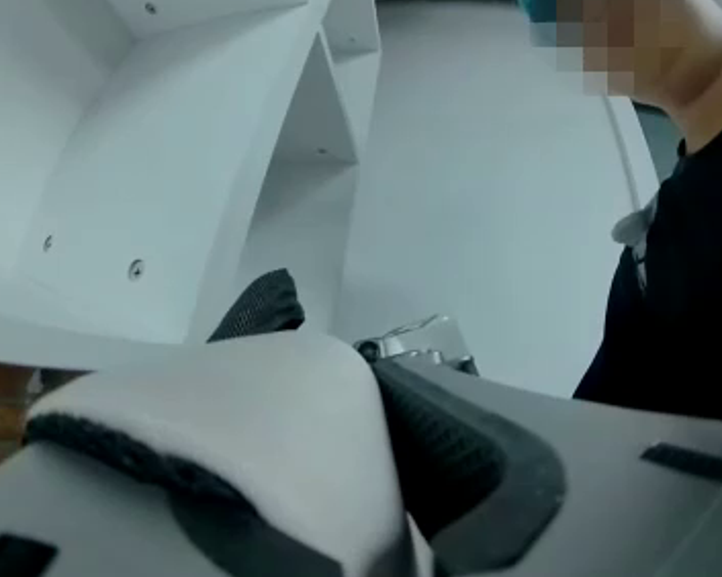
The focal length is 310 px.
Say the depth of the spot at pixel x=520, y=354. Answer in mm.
The estimated depth of the spot at pixel x=520, y=354 from the camera is 694 millimetres.
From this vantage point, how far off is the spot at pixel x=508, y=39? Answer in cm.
From where the picture was taken, the spot at pixel x=508, y=39 is about 87.6 centimetres away.
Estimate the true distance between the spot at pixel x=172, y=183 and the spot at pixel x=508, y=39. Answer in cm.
The 3D distance between the spot at pixel x=172, y=183 and the spot at pixel x=508, y=39 comes to 132.7 centimetres.
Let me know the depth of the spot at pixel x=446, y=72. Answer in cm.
Measured from the camera, the spot at pixel x=446, y=72 is 88.2 centimetres away.
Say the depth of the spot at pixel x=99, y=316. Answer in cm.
Measured from the camera, the spot at pixel x=99, y=316 is 17.3 centimetres away.
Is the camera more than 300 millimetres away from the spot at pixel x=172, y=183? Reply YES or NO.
NO
